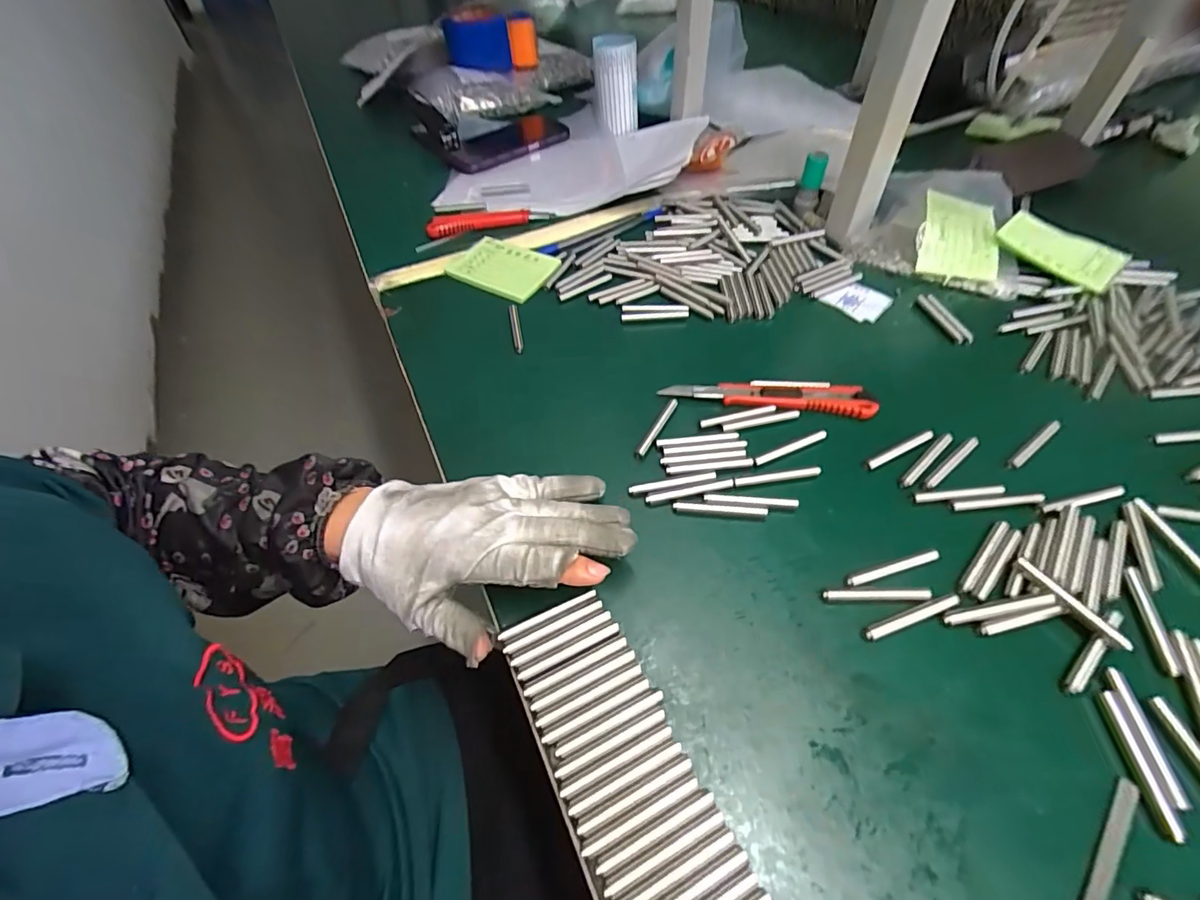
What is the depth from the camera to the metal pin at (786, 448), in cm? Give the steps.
Opposite edges: (754, 463), (827, 433)
Physical size parallel to the image plane ≈ 5.5 cm
Apparent size = √((827 − 754)² + (463 − 433)²) = 79 px
Focal length ≈ 520 px
Distance from the camera = focal length × physical size / apparent size = 520 × 5.5 / 79 = 36.2 cm
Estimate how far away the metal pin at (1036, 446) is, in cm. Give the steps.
Opposite edges: (1010, 468), (1058, 421)
Physical size parallel to the image plane ≈ 4.6 cm
Apparent size = √((1058 − 1010)² + (468 − 421)²) = 67 px
Distance from the camera = focal length × physical size / apparent size = 520 × 4.6 / 67 = 35.7 cm
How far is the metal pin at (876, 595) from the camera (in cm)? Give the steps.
Opposite edges: (821, 595), (932, 594)
Physical size parallel to the image plane ≈ 6.2 cm
Apparent size = √((932 − 821)² + (595 − 594)²) = 111 px
Distance from the camera = focal length × physical size / apparent size = 520 × 6.2 / 111 = 29.0 cm
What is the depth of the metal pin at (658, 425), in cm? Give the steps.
Opposite edges: (676, 398), (637, 457)
Physical size parallel to the image plane ≈ 5.1 cm
Apparent size = √((676 − 637)² + (457 − 398)²) = 71 px
Distance from the camera = focal length × physical size / apparent size = 520 × 5.1 / 71 = 37.4 cm
